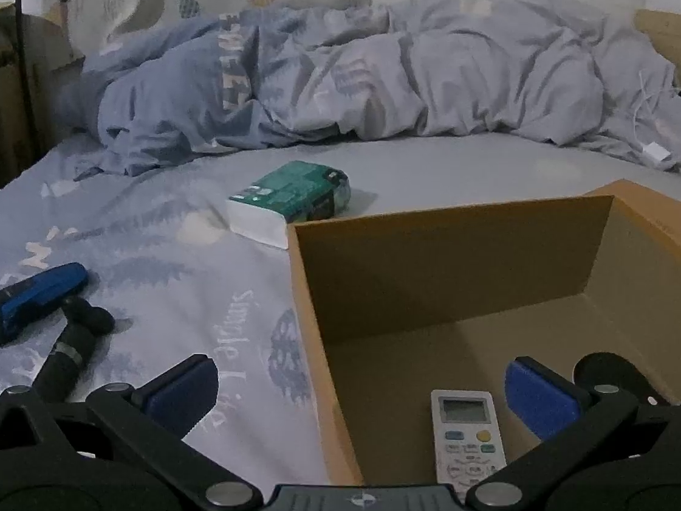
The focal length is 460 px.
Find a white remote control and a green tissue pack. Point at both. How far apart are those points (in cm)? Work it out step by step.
White remote control: pixel (466, 434), depth ~ 27.2 cm
Green tissue pack: pixel (290, 200), depth ~ 50.4 cm
Difference across the image ~ 23.2 cm
Depth difference = 50.4 - 27.2 = 23.2 cm
Distance = sqrt(difference across the image**2 + depth difference**2) = sqrt(23.2**2 + 23.2**2) = 32.8 cm
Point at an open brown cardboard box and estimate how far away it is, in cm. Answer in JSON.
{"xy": [451, 264], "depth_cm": 34.7}
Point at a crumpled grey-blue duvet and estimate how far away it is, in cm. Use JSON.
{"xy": [384, 75], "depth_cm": 85.9}
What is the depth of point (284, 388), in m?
0.317
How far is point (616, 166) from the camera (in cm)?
80.5
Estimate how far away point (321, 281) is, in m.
0.321
